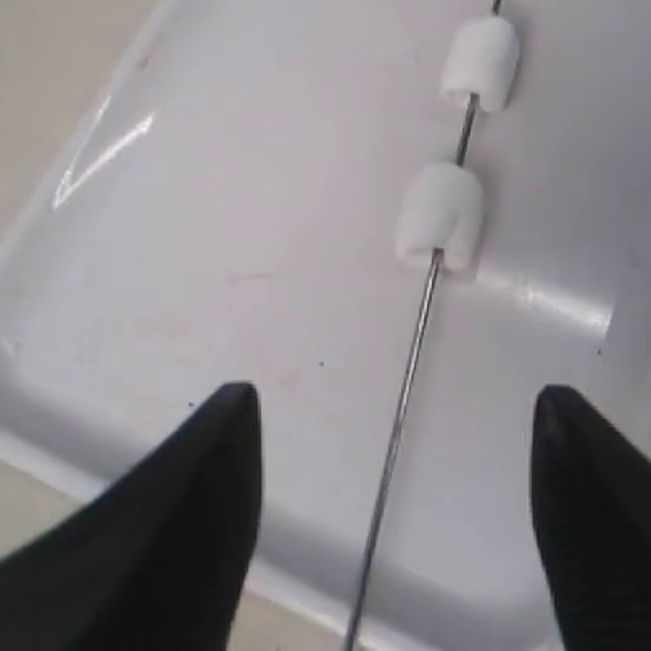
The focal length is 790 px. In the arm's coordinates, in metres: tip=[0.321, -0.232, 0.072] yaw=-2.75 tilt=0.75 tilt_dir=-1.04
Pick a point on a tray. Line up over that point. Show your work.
Tray: pixel (202, 244)
Going straight down, the gripper lands at: (442, 484)
Gap right in the picture ~ -0.071 m
Gap up in the picture ~ 0.069 m
Picture right, in the arm's axes = (cos(yaw), sin(yaw)) = (cos(-2.75), sin(-2.75)) = (-0.924, -0.382)
Picture up, in the arm's axes = (-sin(yaw), cos(yaw)) = (0.382, -0.924)
Move = gap right * picture right + gap up * picture up = -0.071 * (-0.924, -0.382) + 0.069 * (0.382, -0.924) = (0.092, -0.037) m
New position = tip + move = (0.321, -0.232) + (0.092, -0.037) = (0.413, -0.269) m
Length of the move = sqrt(0.092**2 + (-0.037)**2) = 0.099 m
Lined up before moving (within 0.02 m)? 0.099 >= 0.02, so no
